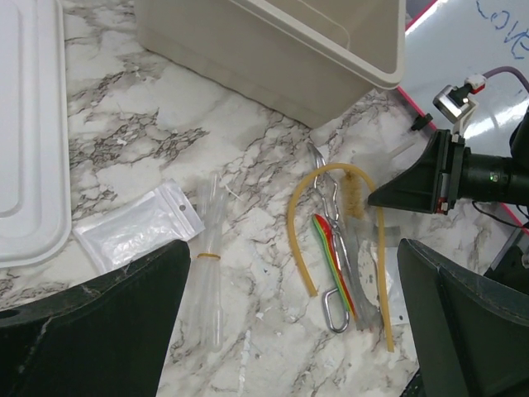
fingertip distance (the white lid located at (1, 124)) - 30.4cm.
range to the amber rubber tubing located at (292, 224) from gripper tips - 26.9cm.
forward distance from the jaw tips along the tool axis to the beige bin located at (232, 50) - 27.7cm.
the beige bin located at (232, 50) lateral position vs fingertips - Left by 7.3cm.
